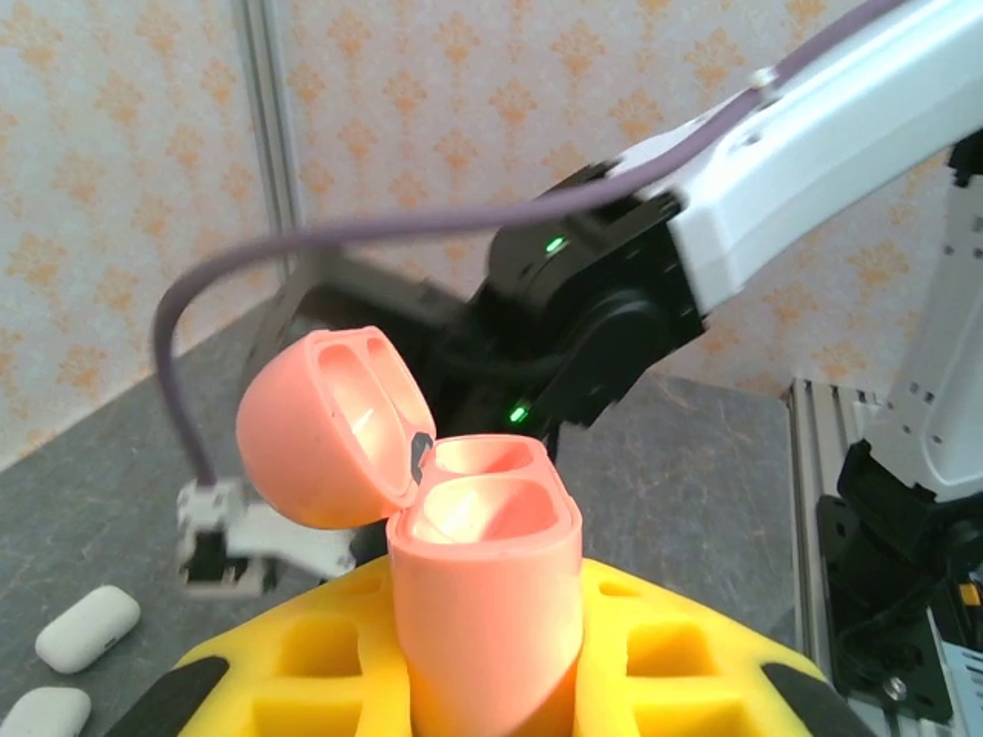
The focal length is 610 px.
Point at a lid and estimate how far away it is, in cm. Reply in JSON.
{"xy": [329, 426], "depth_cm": 5.5}
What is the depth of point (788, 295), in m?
0.697
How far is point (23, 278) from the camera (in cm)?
57.6
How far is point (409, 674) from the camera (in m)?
0.062
